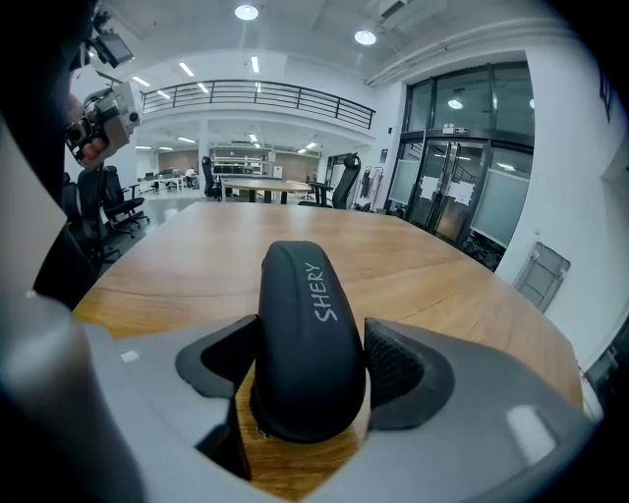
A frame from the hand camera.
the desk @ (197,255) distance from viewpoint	7.7 inches
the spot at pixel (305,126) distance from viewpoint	142.2 inches
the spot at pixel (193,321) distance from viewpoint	4.2 inches
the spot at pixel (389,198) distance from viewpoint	163.6 inches
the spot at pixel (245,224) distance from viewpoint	13.2 inches
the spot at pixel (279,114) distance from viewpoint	130.3 inches
